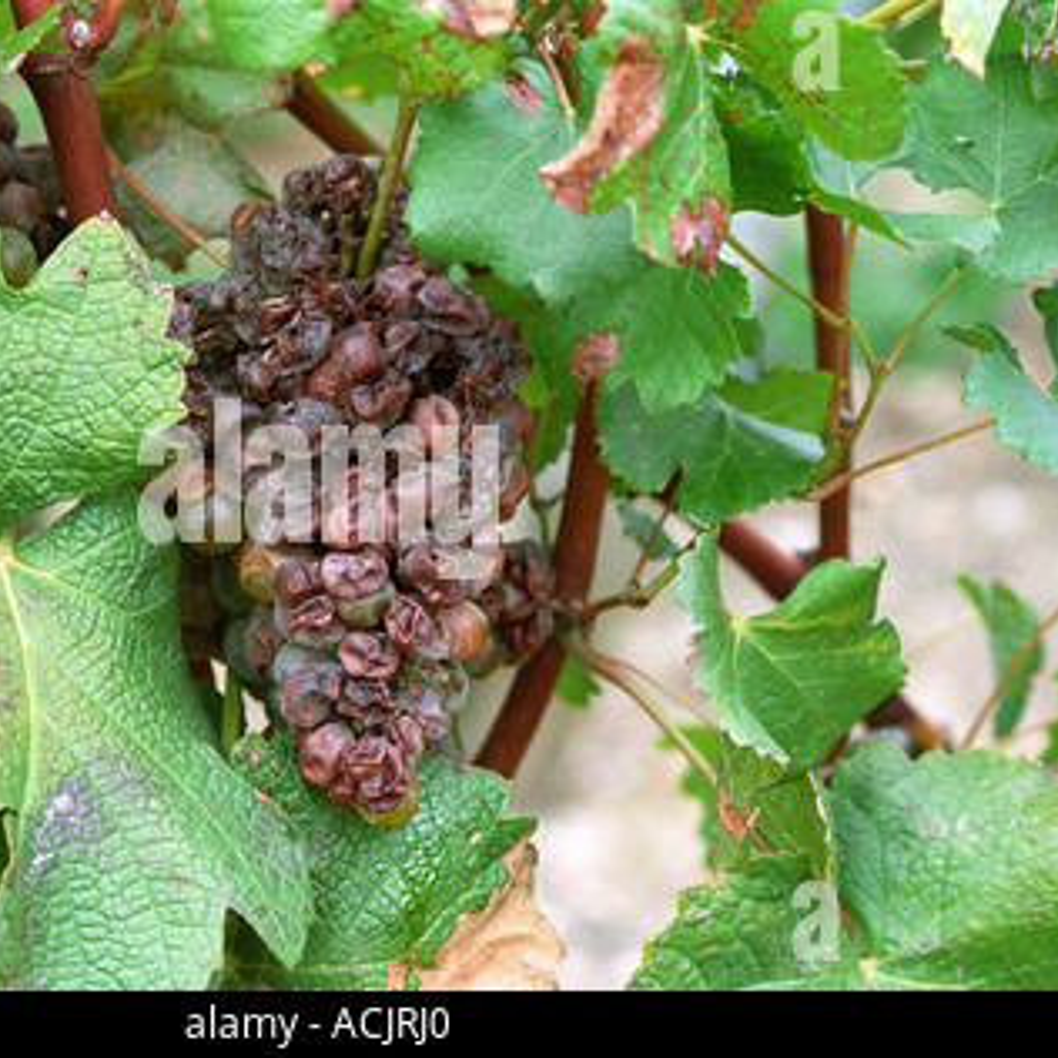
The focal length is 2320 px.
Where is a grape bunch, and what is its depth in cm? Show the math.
Pixel: (313, 557)
Edge pixels: (319, 169), (386, 818)
Span in the image = √((386 - 319)² + (818 - 169)²) = 652 px
Real span ≈ 13.5 cm
Depth = focal length × real span / span in the image = 2320 × 13.5 / 652 = 48.0 cm
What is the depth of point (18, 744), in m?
0.478
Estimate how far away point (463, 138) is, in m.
0.470
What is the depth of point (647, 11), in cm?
44.0
